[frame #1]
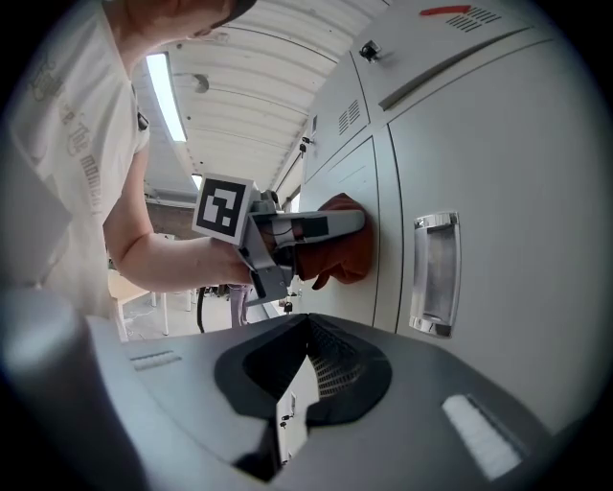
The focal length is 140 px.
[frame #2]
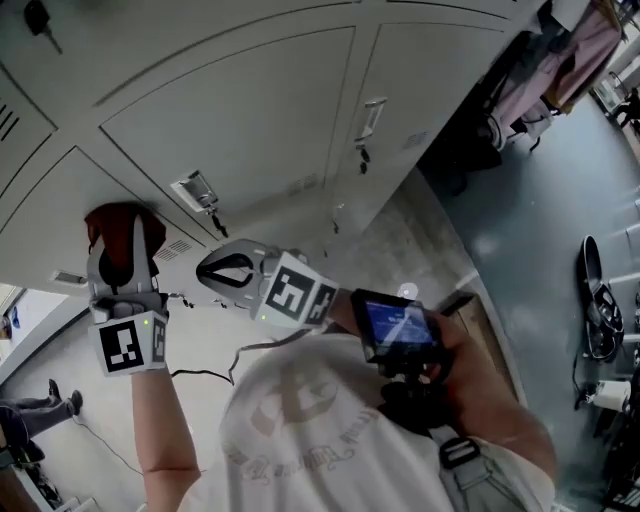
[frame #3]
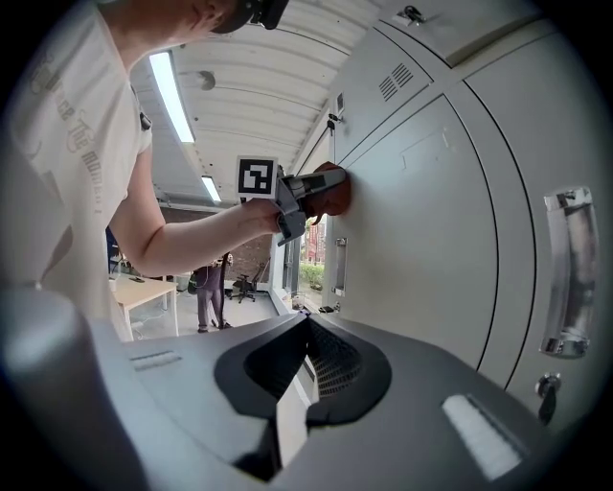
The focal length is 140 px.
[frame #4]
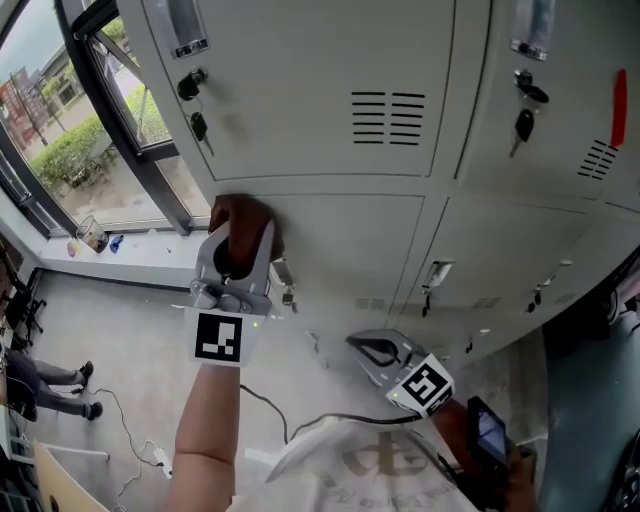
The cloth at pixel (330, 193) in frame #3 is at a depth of 25 centimeters.
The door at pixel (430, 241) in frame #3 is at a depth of 12 centimeters.
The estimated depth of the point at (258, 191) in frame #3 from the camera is 20 centimeters.
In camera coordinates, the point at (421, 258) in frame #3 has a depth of 13 centimeters.
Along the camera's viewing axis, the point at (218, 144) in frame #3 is 190 centimeters out.
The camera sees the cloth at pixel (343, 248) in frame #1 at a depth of 16 centimeters.
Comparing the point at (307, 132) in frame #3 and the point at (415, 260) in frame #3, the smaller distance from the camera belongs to the point at (415, 260) in frame #3.
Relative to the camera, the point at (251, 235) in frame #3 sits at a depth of 25 centimeters.
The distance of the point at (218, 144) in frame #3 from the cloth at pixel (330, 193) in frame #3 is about 275 centimeters.
